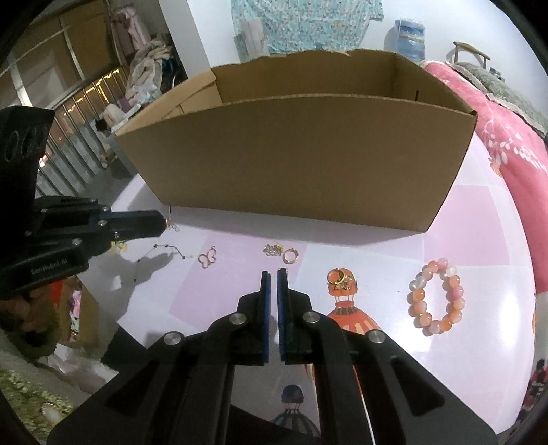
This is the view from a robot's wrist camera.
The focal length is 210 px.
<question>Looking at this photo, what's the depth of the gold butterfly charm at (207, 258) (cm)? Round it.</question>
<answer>18 cm</answer>
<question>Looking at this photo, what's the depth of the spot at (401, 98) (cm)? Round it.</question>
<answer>19 cm</answer>
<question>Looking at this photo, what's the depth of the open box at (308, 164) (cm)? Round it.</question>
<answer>13 cm</answer>
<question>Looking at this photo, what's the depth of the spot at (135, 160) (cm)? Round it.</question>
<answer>18 cm</answer>
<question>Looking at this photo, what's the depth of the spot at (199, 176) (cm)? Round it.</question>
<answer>18 cm</answer>
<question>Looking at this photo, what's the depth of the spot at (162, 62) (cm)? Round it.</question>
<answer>125 cm</answer>
